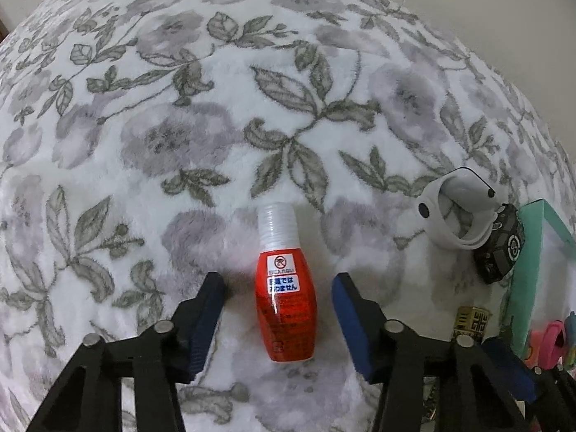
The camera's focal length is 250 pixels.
Would the orange bottle located at (x=285, y=290) make it through a 1 cm-wide passage?
[a] Yes
[b] No
Answer: [b]
Can you tell how far the floral blanket located at (x=119, y=141) is from the camera?
[a] 2.9 cm
[b] 13.7 cm
[c] 29.8 cm
[d] 6.3 cm
Answer: [b]
